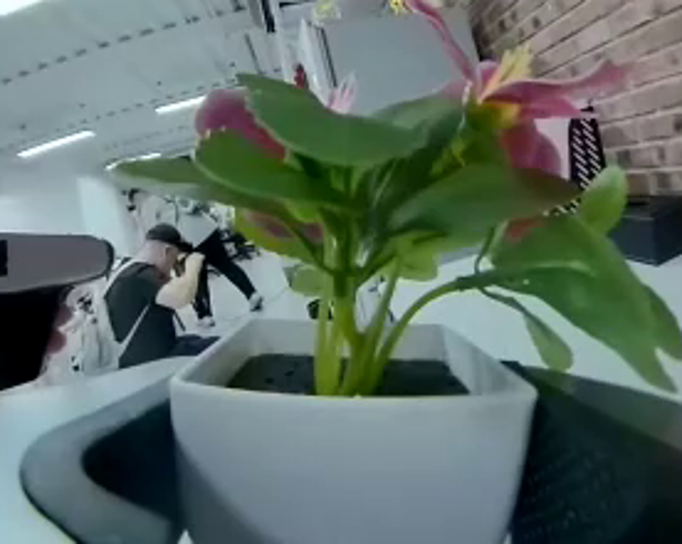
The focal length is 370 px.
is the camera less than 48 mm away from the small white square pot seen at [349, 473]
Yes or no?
No
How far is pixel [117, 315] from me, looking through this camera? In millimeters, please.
1597
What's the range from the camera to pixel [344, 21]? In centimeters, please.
97.1
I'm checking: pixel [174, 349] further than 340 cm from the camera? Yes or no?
No
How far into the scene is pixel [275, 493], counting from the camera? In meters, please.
0.088
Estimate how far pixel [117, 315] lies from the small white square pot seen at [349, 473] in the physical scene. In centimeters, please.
182.3
